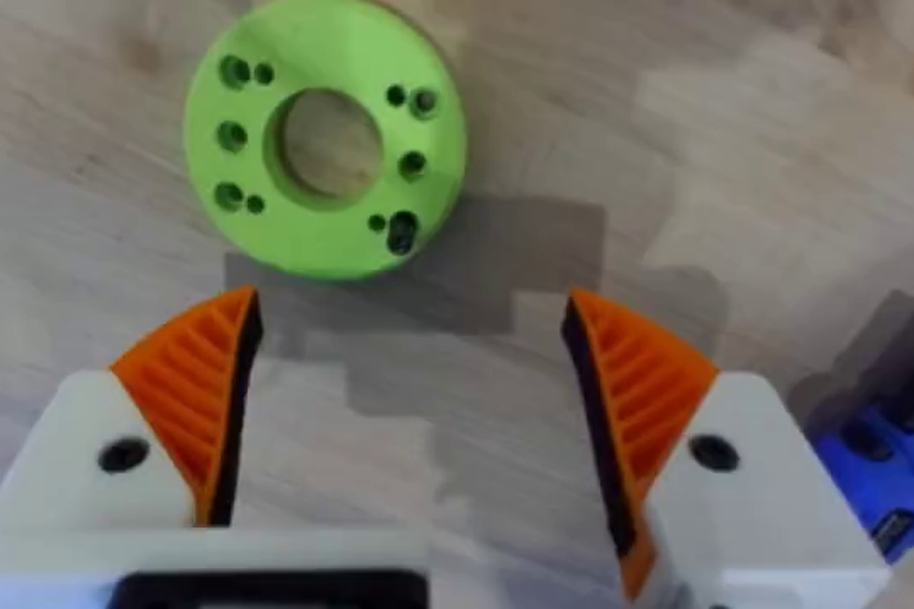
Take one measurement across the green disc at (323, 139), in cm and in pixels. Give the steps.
Real size: about 8.8 cm
Endpoints: (185, 139), (465, 139)
Size in the image = 465 - 185 = 280 px
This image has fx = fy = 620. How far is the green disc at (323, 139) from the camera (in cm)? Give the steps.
Distance from the camera = focal length * real size / size in the image = 620 * 8.8 / 280 = 19.5 cm
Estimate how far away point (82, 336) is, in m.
0.247
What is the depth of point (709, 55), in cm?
19.8
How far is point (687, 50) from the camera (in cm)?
19.8
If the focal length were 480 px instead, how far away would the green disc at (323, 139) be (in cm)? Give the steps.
Distance from the camera = focal length * real size / size in the image = 480 * 8.8 / 280 = 15.1 cm
